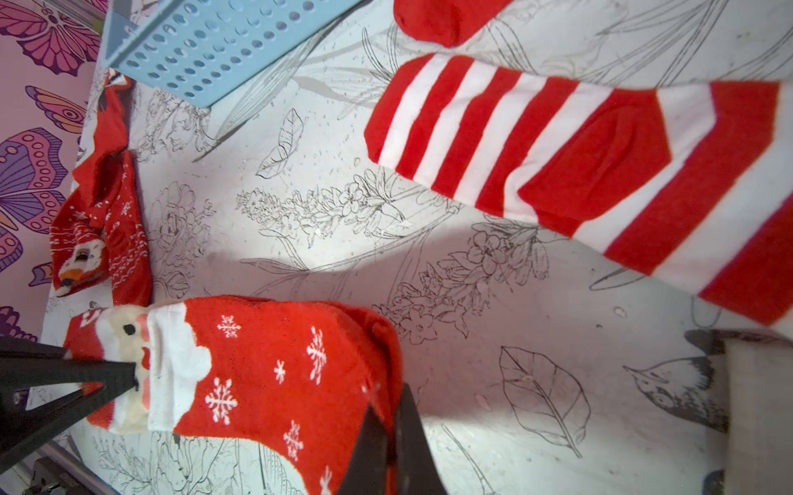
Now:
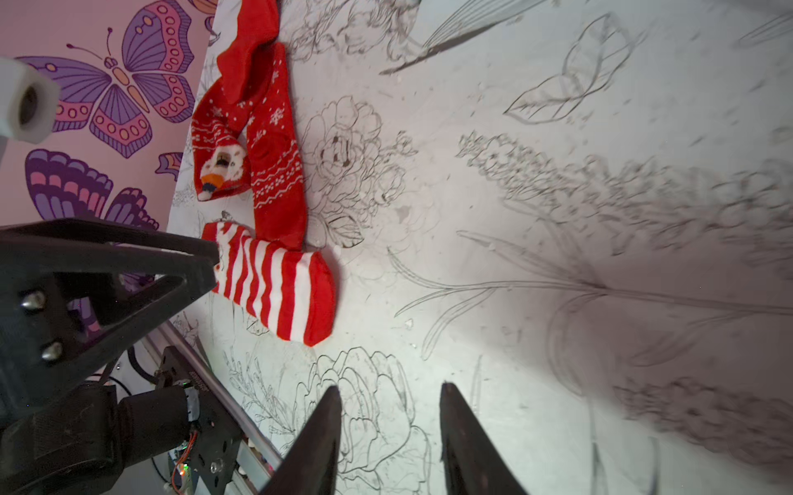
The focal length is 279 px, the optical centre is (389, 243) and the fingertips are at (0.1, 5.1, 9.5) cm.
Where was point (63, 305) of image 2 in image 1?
out of view
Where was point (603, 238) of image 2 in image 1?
[304, 239]
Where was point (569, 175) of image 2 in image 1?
[286, 206]
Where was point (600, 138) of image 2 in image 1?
[296, 181]
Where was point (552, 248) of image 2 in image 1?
[284, 255]
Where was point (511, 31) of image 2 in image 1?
[255, 123]
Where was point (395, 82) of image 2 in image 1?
[201, 166]
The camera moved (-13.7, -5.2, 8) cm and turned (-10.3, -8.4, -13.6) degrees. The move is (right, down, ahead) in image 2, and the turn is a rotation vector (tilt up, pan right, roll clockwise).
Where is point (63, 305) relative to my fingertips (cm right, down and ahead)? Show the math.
In image 1: out of view, so can't triangulate
Depth by eye ≈ 12.3 cm
Right of the camera = (x - centre x) · depth / focal length = (63 - 389) · 12.3 / 279 = -14.4 cm
Down from the camera = (y - centre y) · depth / focal length = (305 - 243) · 12.3 / 279 = 2.7 cm
From the fingertips = (right, down, depth) - fingertips = (-14.4, 2.7, 12.3) - (0.1, 5.1, 9.5) = (-14.5, -2.4, 2.8) cm
Between the fingers? no
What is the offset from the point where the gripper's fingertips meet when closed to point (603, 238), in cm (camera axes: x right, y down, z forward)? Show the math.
In image 1: (304, 239)
Lens distortion: small
Corrected for the turn = (304, 239) rotated by (10.3, 8.4, 13.6) degrees = (354, 174)
Parallax in x = 354 - 603 = -249 px
Pixels from centre = 354 - 389 = -35 px
Depth = (focal length · move right - pixels from centre · move ahead) / parallax = (279 · (-13.7) - (-35) · 8) / (-249) = (-3822.3 - (-280)) / (-249) = -3542.3 / (-249) = 14.2 cm
Right of the camera = (x - centre x) · depth / focal length = (603 - 389) · 14.2 / 279 = 10.9 cm
Down from the camera = (y - centre y) · depth / focal length = (238 - 243) · 14.2 / 279 = -0.3 cm
From the fingertips = (right, down, depth) - fingertips = (10.9, -0.3, 14.2) - (0.1, 5.1, 9.5) = (10.8, -5.4, 4.7) cm
Between the fingers? no
